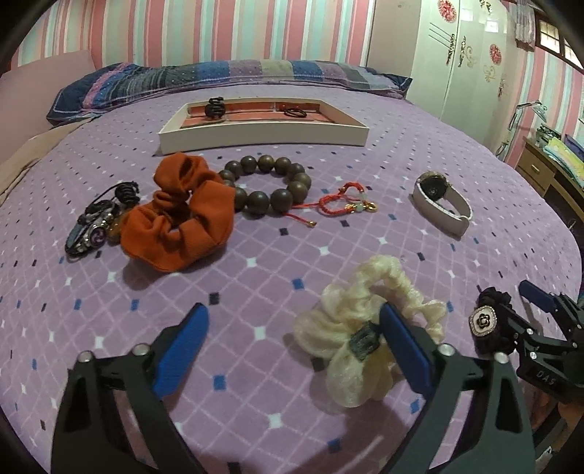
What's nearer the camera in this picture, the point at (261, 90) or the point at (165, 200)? Pretty sure it's the point at (165, 200).
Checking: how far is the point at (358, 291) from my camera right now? It's roughly 4.5 inches from the lens.
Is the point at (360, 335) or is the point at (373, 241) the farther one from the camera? That would be the point at (373, 241).
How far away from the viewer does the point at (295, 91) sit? Its depth is about 29.9 inches.
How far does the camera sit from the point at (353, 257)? It's 6.3 inches away.
